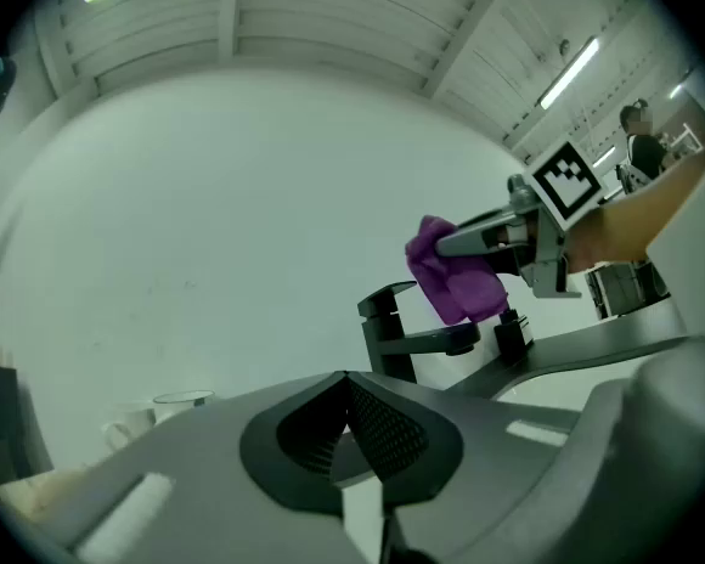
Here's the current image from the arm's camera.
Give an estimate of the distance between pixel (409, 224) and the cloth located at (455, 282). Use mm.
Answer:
About 239 mm apart.
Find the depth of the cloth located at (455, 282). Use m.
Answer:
It's roughly 0.206 m from the lens.
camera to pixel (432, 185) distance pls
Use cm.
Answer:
49.6 cm.
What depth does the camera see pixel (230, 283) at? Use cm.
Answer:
That's 25.3 cm.
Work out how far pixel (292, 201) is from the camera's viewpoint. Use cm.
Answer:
About 34.0 cm from the camera.
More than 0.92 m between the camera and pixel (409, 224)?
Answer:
Nope
